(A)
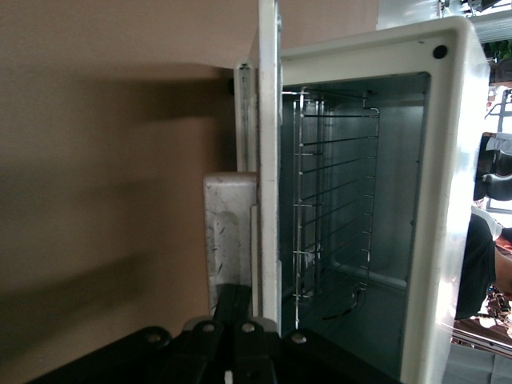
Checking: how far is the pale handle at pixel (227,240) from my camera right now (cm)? ~15.4cm.
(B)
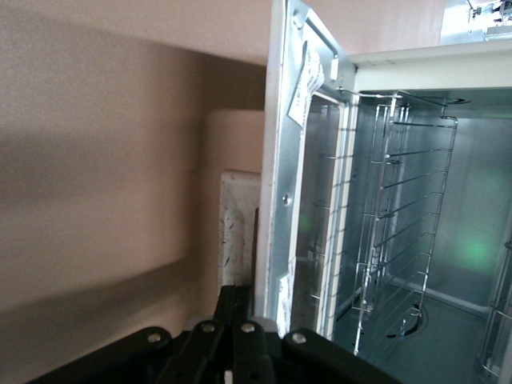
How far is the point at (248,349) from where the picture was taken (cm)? ~9.2cm.
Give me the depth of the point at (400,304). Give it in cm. ~44.1cm.
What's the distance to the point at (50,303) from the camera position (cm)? ~14.9cm.
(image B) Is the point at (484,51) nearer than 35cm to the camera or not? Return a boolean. True
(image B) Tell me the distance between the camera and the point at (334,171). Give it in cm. ~26.5cm.
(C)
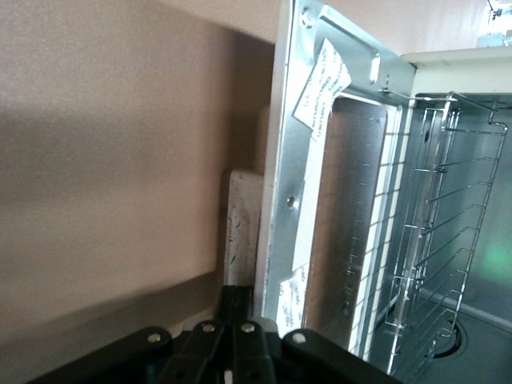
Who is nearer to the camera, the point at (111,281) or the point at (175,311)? The point at (111,281).
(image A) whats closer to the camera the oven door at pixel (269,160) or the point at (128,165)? The oven door at pixel (269,160).
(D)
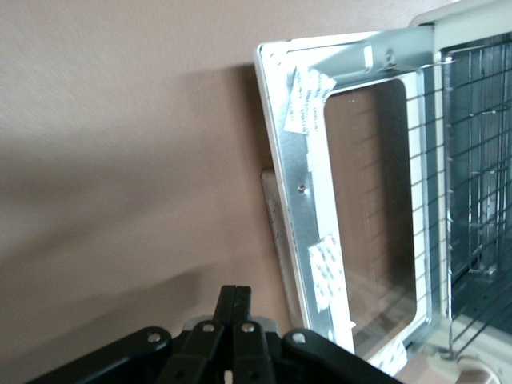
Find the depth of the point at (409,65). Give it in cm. ~22.7cm.
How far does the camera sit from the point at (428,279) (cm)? ~29.2cm.
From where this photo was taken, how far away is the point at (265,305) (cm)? ~23.5cm.
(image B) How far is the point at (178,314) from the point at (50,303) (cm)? ~8.4cm.
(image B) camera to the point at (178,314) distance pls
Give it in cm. ~21.2cm.
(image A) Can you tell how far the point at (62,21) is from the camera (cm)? ~19.3cm.
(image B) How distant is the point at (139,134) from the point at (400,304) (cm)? ~42.9cm.
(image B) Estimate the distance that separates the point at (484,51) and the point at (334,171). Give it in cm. ~12.8cm.
